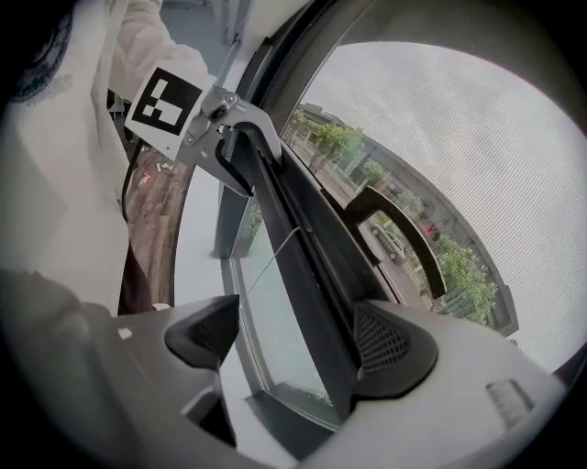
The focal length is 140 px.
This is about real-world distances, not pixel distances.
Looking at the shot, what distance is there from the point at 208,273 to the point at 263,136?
3.439ft

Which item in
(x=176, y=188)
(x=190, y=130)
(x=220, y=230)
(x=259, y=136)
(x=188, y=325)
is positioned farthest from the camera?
(x=176, y=188)

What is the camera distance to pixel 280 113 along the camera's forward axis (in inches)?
12.38

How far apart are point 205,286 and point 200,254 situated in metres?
0.257

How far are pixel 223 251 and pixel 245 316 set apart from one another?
18.52 inches

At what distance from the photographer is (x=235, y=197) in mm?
591

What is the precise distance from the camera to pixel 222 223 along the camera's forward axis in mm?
710

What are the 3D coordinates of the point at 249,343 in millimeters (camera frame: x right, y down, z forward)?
(-263, 666, 650)

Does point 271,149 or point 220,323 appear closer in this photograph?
point 220,323

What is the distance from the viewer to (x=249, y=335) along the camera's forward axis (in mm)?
682

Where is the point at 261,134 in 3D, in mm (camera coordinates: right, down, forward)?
(-42, -120, 151)

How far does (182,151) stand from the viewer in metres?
0.119

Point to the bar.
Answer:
(303, 275)

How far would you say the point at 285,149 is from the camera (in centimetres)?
16.5

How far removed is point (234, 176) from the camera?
163 millimetres

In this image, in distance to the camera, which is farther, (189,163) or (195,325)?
(189,163)

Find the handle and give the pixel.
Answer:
(413, 227)

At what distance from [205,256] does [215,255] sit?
8.4cm

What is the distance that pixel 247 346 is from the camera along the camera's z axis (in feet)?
2.065
